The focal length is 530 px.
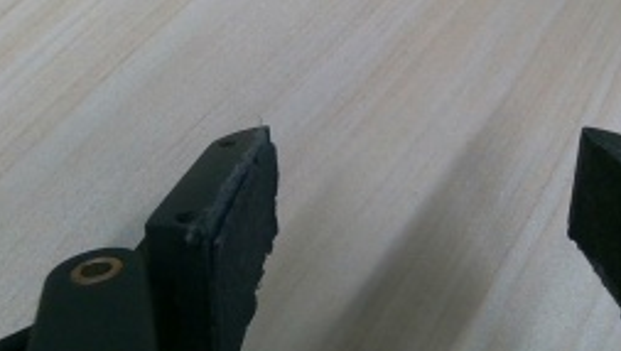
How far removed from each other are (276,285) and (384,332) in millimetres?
27

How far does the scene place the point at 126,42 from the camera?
142 mm

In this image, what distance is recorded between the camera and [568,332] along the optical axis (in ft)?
0.406

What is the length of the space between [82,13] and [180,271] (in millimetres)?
102

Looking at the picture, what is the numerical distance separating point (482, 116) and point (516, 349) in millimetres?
59

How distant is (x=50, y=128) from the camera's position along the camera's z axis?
0.136 m

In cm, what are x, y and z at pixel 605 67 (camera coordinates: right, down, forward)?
(8.6, -3.1, 14.5)

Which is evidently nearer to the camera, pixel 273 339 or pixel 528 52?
pixel 273 339

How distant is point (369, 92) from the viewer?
140mm

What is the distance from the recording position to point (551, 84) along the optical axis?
142 millimetres

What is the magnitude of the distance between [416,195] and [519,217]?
2.7cm

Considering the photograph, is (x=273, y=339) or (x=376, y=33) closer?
(x=273, y=339)

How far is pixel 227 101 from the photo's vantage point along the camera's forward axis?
13.9 cm

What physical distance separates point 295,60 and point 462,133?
0.049 meters

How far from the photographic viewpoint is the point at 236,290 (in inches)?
3.13

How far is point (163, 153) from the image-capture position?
5.29 inches

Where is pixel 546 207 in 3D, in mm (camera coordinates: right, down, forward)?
(61, 8, 132)

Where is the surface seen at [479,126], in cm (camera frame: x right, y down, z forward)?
(4.6, -1.3, 13.8)

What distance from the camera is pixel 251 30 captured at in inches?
5.69
